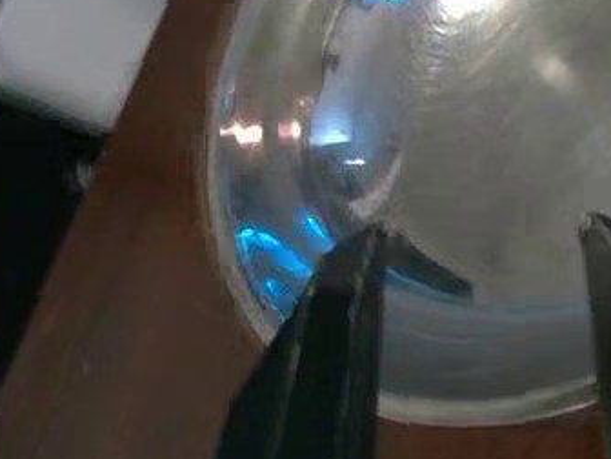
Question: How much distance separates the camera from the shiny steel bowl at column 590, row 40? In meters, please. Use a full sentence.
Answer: Measured from the camera, the shiny steel bowl at column 590, row 40 is 0.168 meters away.

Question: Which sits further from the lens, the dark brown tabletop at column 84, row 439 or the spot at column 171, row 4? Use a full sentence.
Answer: Between the spot at column 171, row 4 and the dark brown tabletop at column 84, row 439, the object deeper in the scene is the spot at column 171, row 4.

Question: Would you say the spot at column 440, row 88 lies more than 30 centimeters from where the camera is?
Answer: Nope

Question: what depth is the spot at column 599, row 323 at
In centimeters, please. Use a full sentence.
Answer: The spot at column 599, row 323 has a depth from the camera of 9.7 centimeters.

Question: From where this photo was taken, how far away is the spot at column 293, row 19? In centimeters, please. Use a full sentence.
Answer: The camera is separated from the spot at column 293, row 19 by 21.2 centimeters.

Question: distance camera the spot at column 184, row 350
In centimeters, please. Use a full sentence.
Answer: From where the picture was taken, the spot at column 184, row 350 is about 30.7 centimeters away.

